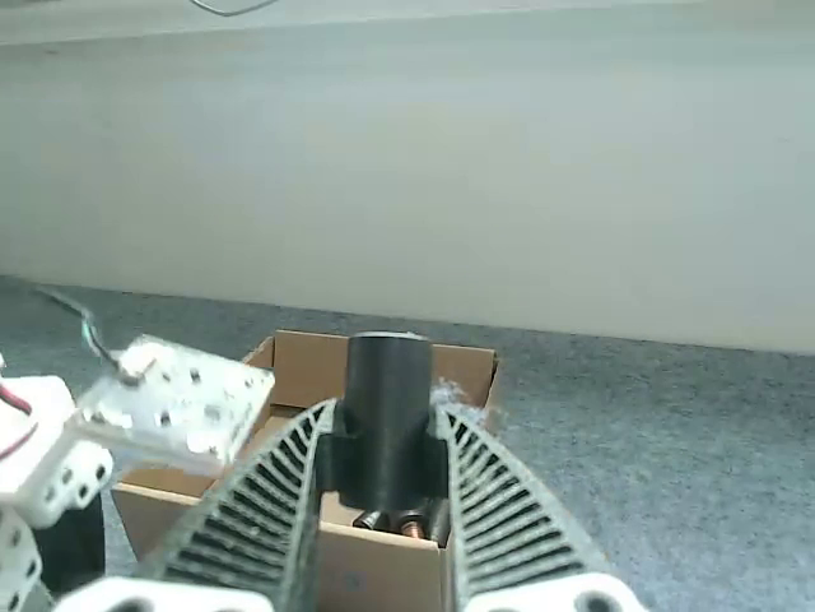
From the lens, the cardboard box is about 232mm away.
